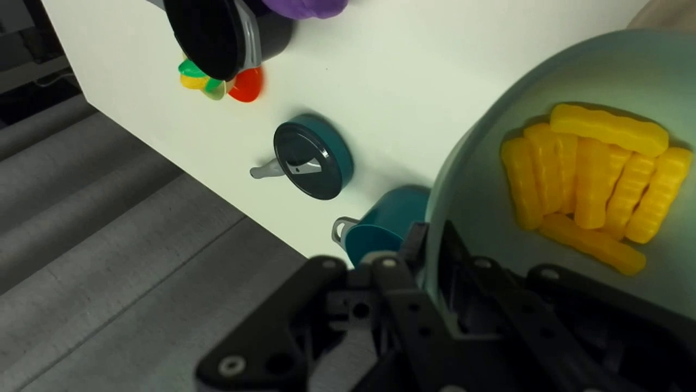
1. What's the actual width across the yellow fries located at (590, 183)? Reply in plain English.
The yellow fries located at (590, 183): about 7.9 cm.
